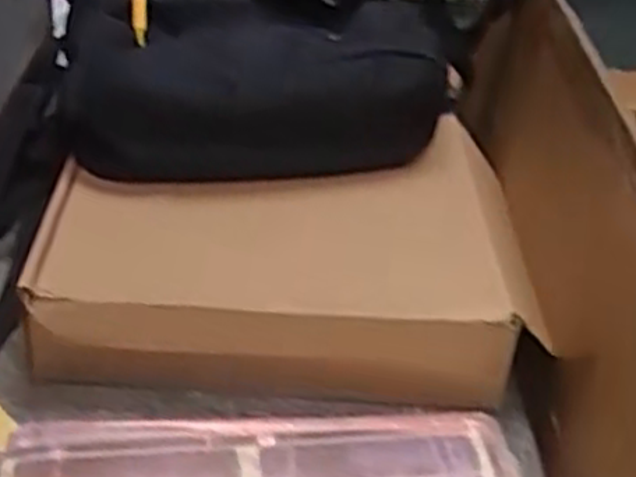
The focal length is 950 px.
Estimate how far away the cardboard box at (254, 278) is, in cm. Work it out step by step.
Opposite edges: (24, 323), (524, 261)
Real span ≈ 37.8 cm
Span in pixels = sqrt((524 - 24)^2 + (323 - 261)^2) = 504 px
Distance = focal length * real span / span in pixels = 950 * 37.8 / 504 = 71.2 cm
